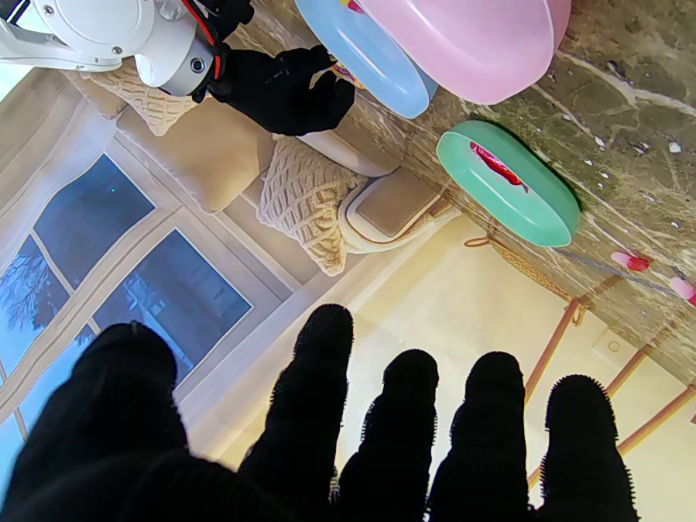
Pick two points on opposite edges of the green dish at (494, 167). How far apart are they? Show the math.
Actual size ~ 12.2 cm
Edges: (452, 129), (572, 239)
Size in pixels = sqrt((572 - 452)**2 + (239 - 129)**2) = 163 px
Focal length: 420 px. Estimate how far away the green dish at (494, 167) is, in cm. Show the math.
Distance from the camera = focal length * actual size / size in pixels = 420 * 12.2 / 163 = 31.4 cm
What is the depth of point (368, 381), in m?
0.563
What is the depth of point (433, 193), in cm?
62.4
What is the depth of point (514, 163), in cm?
29.0
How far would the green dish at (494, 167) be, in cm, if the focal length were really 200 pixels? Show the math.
Distance from the camera = focal length * actual size / size in pixels = 200 * 12.2 / 163 = 15.0 cm
